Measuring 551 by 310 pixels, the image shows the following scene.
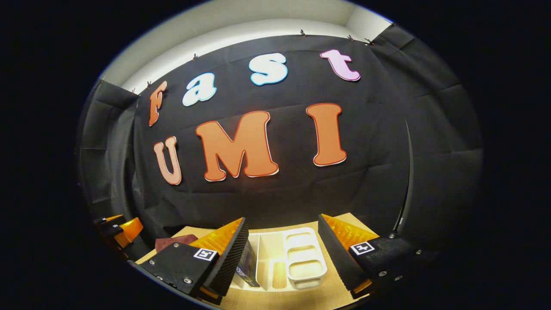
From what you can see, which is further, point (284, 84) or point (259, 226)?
point (259, 226)

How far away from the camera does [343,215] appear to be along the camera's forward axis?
64.9 centimetres

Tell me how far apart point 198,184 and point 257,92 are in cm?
58.3

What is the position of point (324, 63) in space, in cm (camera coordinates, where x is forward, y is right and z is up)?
(48.4, 23.5, 53.0)

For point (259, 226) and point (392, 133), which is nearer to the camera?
point (392, 133)

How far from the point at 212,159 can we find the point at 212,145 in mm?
72

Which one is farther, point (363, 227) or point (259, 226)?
point (259, 226)

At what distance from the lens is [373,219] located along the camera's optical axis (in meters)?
0.607

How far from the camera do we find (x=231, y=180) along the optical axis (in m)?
0.602

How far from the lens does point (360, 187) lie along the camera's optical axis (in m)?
0.593

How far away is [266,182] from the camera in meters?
0.597

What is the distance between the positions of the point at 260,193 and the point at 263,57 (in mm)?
767

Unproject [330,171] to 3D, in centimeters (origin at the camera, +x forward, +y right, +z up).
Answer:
(57.7, 24.3, -6.5)

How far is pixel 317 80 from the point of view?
0.498 meters

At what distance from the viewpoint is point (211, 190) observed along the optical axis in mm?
627

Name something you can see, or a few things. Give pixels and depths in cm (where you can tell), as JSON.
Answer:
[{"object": "bookshelf", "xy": [301, 258], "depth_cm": 27.3}, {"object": "schoolbag", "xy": [174, 241]}, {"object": "tabletop", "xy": [280, 301]}, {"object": "dark book", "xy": [249, 267]}]

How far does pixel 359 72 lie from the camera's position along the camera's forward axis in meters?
0.472

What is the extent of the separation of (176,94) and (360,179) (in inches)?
44.18
